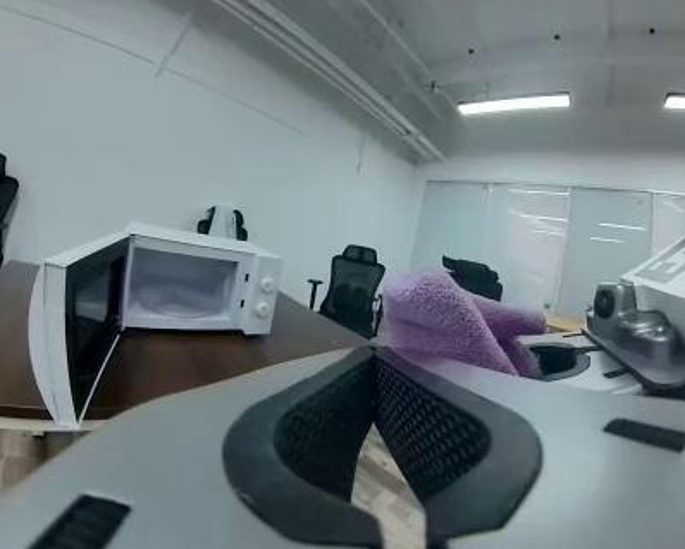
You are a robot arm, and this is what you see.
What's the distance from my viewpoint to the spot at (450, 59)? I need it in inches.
roughly 99.2 inches

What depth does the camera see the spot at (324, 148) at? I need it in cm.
roughly 284.2 centimeters

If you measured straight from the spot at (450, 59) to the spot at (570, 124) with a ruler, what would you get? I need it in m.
roughly 1.975 meters

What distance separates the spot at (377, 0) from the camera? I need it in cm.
roughly 187.9 centimeters

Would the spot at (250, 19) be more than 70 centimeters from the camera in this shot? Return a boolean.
true

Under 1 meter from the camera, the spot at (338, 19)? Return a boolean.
false

